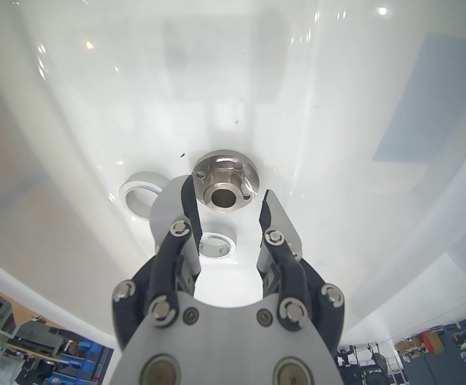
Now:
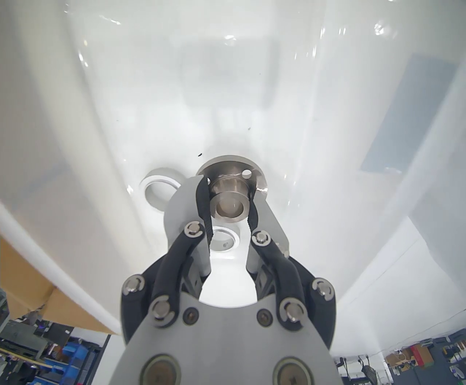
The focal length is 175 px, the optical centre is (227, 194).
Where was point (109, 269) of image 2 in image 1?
[102, 279]
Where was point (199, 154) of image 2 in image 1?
[182, 155]
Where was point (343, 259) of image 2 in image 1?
[352, 260]
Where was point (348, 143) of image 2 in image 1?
[358, 134]
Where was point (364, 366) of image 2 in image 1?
[374, 353]
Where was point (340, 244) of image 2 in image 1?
[348, 246]
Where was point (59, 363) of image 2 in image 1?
[75, 358]
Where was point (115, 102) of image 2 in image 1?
[81, 101]
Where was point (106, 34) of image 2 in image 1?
[60, 23]
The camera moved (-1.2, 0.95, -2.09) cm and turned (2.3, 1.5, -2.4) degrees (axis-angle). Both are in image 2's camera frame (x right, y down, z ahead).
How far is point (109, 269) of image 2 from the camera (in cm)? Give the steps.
Same point in image 1: (102, 279)
Lens distortion: too large to triangulate
Depth by eye: about 23.2 cm
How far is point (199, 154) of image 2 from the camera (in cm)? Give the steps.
Same point in image 1: (182, 155)
Lens distortion: small
With the camera's turn undone = (182, 155) rotated by (-2.3, -1.5, 2.4) degrees = (179, 160)
Shift in x = 179 - 199 = -20 px
Pixels from centre = 179 - 227 = -48 px
Depth = (focal length * move right - pixels from centre * move ahead) / shift = (175 * (-1.2) - (-48) * (-2.09)) / (-20) = (-210 - 100.32) / (-20) = -310.32 / (-20) = 15.5 cm
